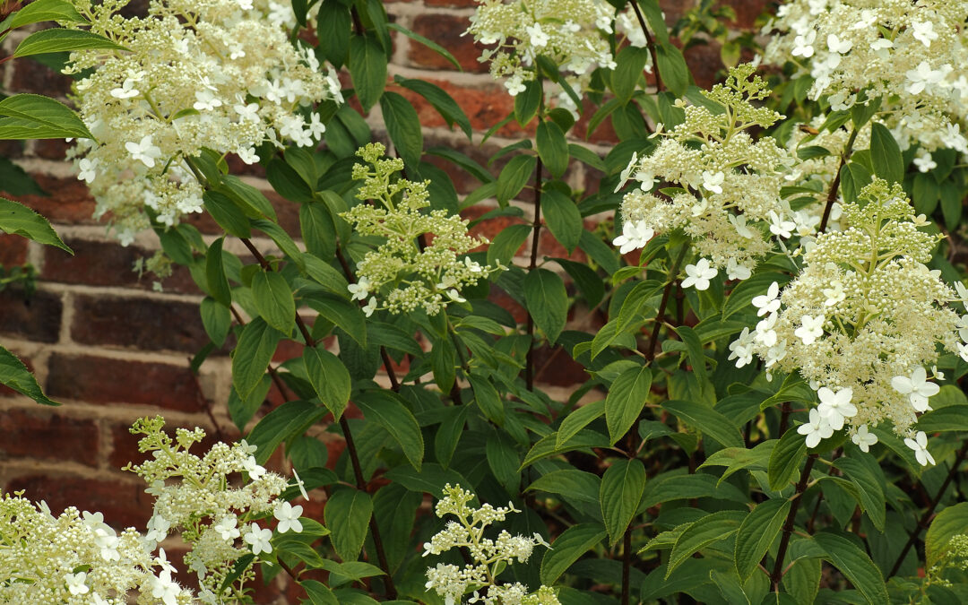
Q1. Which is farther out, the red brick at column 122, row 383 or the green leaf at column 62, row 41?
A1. the red brick

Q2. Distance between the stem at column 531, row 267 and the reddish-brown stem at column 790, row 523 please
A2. 0.46 m

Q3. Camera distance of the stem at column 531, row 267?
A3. 1.55 m

